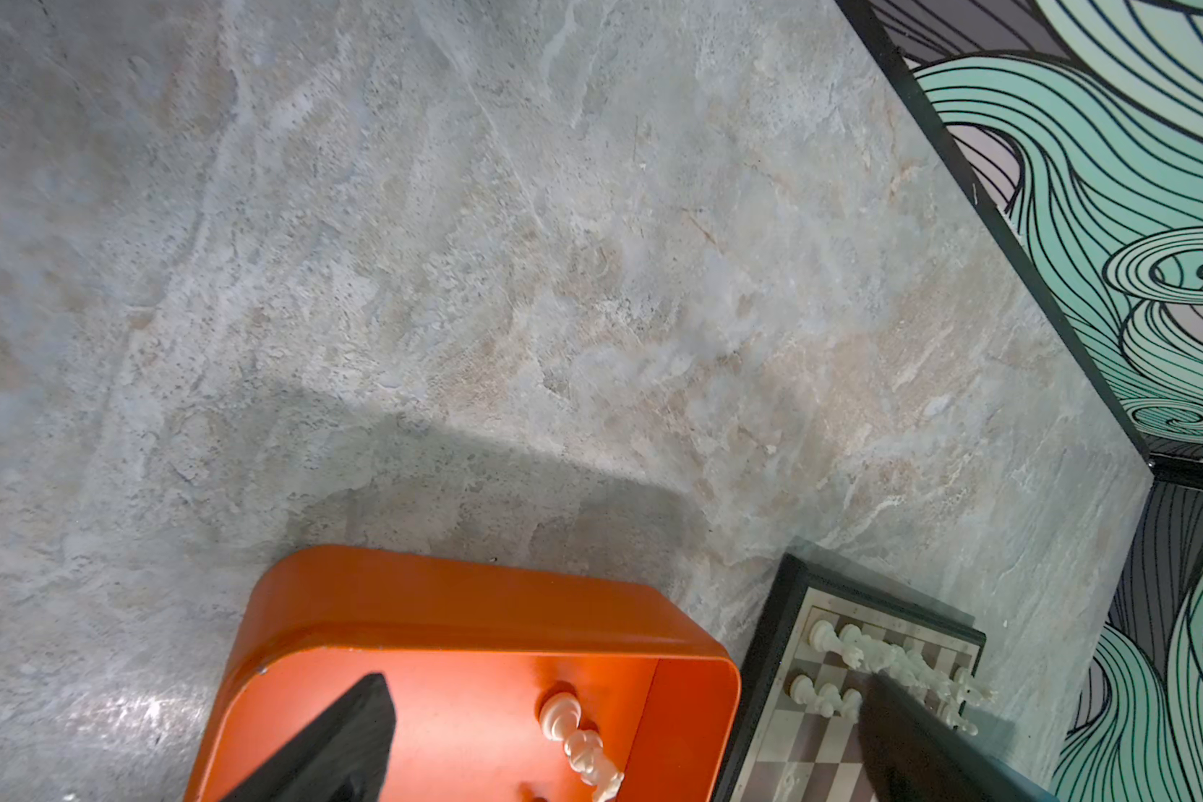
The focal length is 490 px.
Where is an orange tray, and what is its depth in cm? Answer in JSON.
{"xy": [478, 638], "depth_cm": 14.9}
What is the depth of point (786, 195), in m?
0.26
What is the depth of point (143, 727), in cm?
15.7
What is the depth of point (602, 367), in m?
0.22
